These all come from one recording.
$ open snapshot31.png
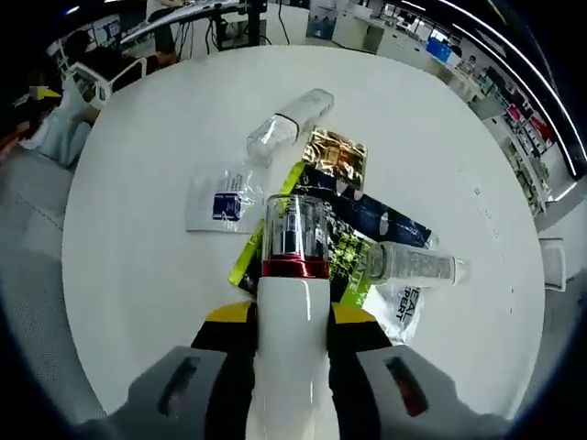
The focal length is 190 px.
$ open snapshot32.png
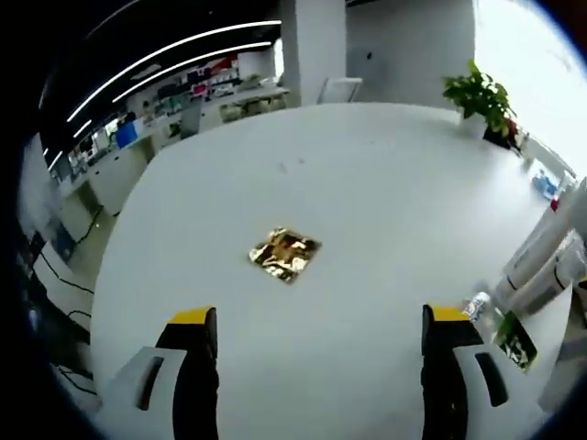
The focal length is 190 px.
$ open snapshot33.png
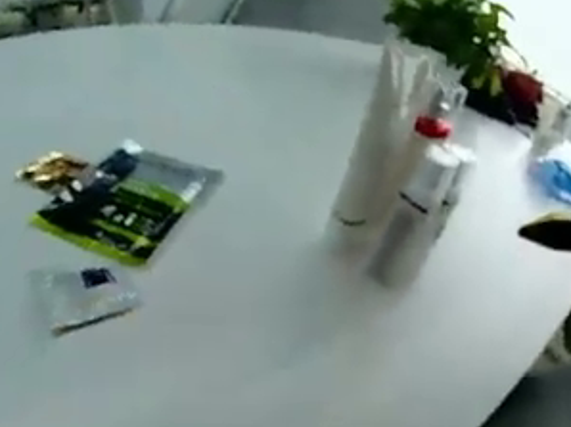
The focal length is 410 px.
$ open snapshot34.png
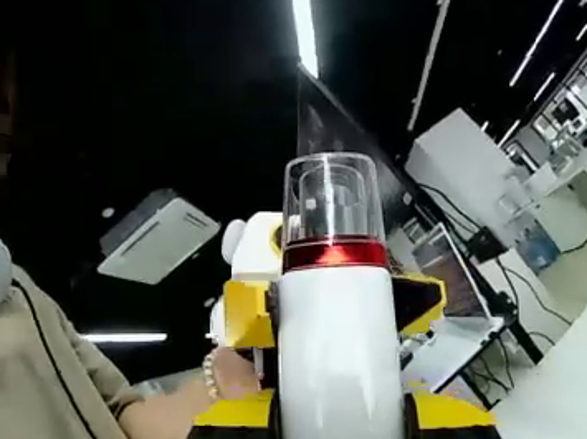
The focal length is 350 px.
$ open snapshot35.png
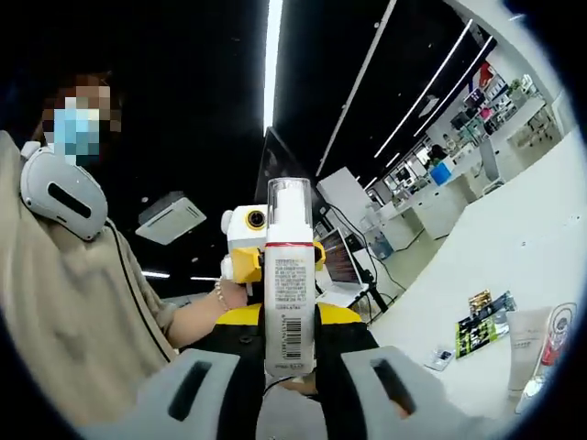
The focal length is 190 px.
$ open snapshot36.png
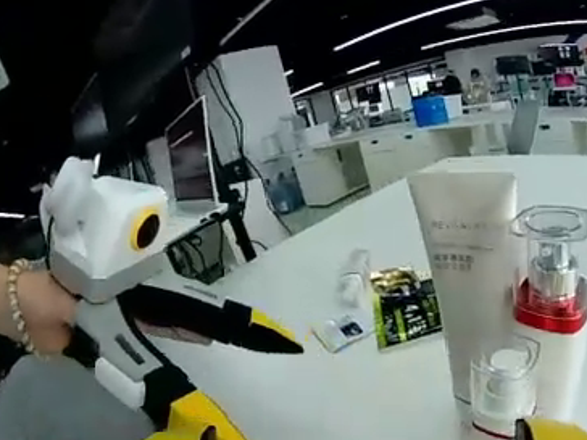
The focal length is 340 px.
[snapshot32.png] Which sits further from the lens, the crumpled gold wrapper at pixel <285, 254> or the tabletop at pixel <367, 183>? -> The tabletop
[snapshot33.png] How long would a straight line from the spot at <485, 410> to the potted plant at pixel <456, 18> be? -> 962 mm
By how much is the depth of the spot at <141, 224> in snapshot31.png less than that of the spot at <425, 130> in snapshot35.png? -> 4218 mm
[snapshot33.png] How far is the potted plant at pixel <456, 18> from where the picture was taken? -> 899 mm
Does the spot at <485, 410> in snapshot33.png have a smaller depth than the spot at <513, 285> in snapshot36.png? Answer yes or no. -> No
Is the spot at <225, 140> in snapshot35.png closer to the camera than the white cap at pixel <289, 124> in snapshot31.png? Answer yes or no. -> No
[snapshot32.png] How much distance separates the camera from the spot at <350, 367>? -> 131 mm
